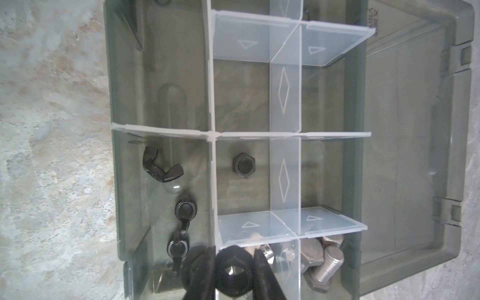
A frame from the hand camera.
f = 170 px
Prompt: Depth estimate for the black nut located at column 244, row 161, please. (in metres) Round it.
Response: 0.17 m.

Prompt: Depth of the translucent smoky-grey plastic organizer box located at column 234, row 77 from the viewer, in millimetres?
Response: 167 mm.

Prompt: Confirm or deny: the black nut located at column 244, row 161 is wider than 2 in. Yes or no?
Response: No.

